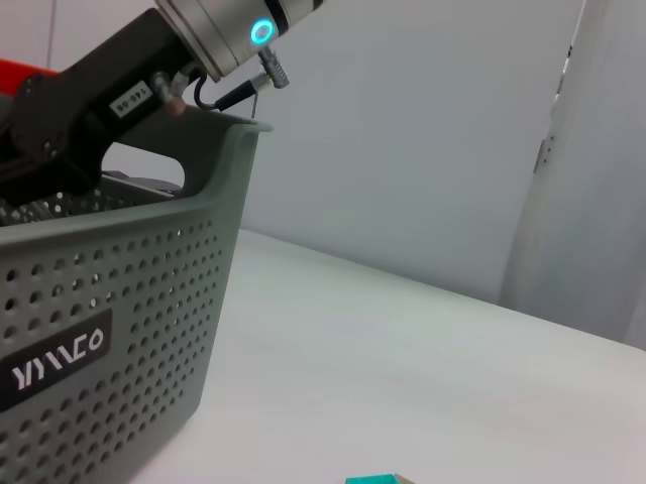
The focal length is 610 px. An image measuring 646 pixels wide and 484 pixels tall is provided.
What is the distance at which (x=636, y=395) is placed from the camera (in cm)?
58.5

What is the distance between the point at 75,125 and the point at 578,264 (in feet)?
2.381

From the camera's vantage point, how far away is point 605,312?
0.915 metres

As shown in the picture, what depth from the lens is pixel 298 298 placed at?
655 millimetres

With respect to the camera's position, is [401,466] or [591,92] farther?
[591,92]

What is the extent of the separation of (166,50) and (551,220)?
0.627m

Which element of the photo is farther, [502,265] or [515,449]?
[502,265]

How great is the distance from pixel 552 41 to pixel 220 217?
0.587 m

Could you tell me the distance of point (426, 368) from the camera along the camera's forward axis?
54.6cm

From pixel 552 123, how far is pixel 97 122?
0.608 metres

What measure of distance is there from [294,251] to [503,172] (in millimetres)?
292

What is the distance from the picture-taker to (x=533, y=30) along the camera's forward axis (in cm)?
75.7

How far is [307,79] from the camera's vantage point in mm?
848

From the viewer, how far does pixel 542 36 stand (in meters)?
0.756

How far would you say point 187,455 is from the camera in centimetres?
35.9

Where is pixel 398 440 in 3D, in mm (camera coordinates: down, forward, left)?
(133, 422, -55)

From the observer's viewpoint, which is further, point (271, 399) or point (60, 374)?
point (271, 399)

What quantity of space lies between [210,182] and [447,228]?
0.564 m

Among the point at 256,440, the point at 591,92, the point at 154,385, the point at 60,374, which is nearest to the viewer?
the point at 60,374

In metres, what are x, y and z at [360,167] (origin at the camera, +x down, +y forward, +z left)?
(-0.108, 0.847, -0.061)

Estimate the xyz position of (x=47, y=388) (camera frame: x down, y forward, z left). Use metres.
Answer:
(0.054, 0.234, 0.101)

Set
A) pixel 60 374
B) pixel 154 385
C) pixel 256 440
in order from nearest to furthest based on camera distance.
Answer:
pixel 60 374
pixel 154 385
pixel 256 440

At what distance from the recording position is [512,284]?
32.47 inches
